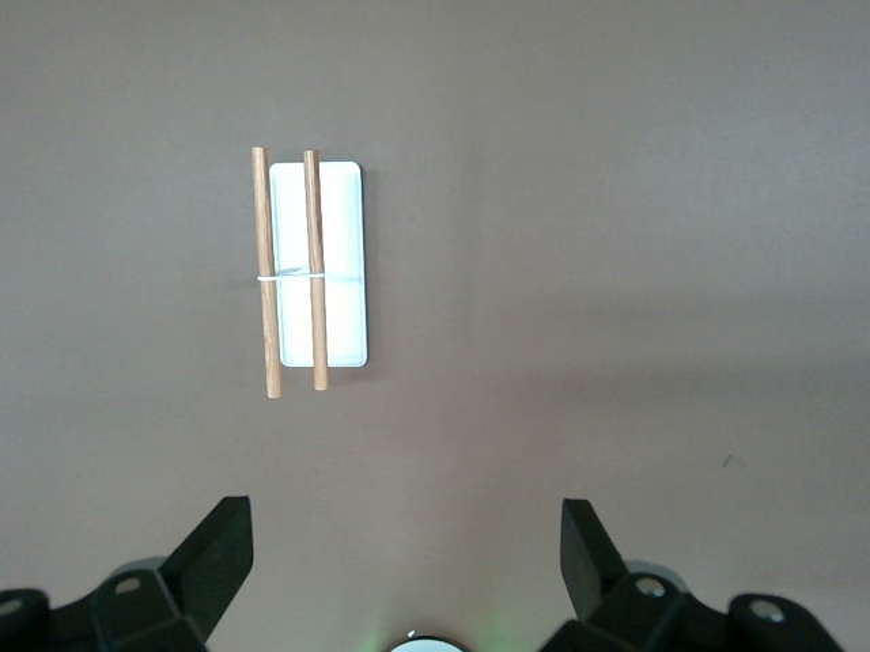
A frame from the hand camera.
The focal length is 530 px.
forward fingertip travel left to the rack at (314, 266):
40.6 centimeters
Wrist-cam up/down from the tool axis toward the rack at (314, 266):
Up
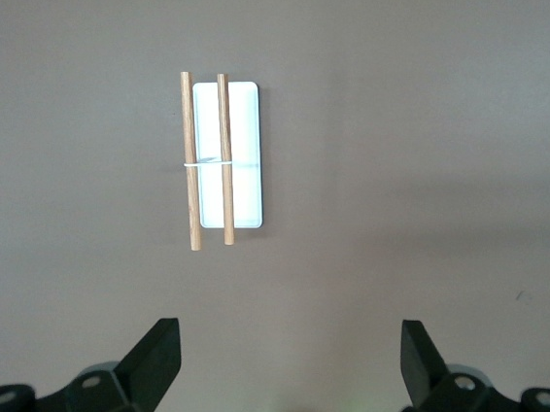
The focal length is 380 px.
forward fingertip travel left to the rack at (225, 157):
40.7 centimeters
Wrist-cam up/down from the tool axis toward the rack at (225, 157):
Up
